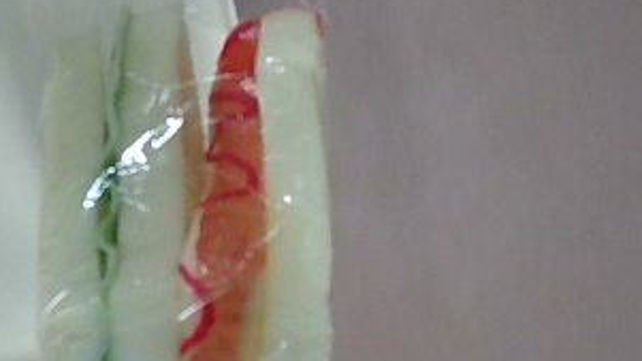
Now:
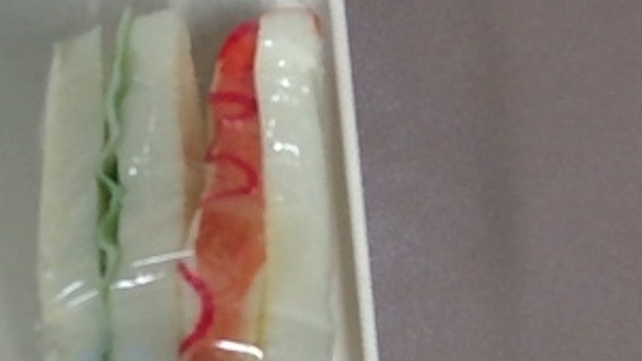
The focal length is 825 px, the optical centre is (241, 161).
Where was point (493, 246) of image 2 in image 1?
out of view
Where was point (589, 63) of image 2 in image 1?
out of view
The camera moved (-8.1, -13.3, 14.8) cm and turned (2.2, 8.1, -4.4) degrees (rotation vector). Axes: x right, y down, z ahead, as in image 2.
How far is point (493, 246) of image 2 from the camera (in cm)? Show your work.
Same point in image 1: out of view, so can't triangulate
Depth by eye ≈ 19.6 cm
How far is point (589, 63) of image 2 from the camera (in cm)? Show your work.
Same point in image 1: out of view, so can't triangulate
Depth by eye ≈ 19.2 cm
